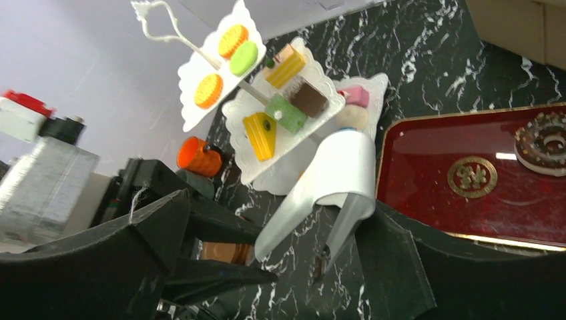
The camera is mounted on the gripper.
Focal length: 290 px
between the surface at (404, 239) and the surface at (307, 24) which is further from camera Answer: surface at (307, 24)
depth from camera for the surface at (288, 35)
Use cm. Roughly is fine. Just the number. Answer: 78
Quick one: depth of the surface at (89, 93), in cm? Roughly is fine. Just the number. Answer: 68
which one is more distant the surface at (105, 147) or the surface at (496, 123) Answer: surface at (105, 147)
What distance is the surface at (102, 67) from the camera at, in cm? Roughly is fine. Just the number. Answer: 70
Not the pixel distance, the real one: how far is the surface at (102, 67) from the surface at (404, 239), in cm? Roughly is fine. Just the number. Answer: 82
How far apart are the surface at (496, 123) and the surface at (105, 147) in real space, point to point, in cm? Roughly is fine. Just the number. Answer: 80
